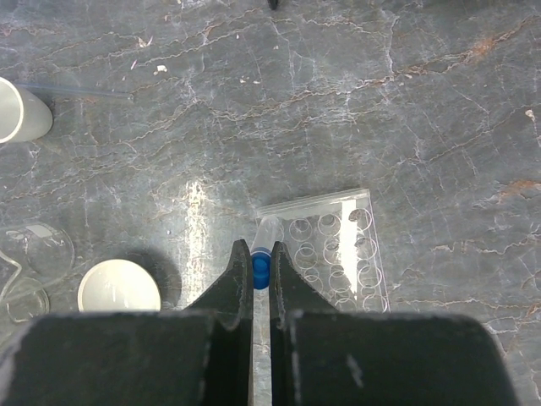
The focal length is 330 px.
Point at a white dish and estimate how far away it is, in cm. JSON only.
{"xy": [117, 285], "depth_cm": 25.1}
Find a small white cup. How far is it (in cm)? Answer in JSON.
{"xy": [25, 116], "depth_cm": 23.1}
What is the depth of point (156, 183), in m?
0.259
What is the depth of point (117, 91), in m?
0.258
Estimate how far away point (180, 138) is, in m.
0.254
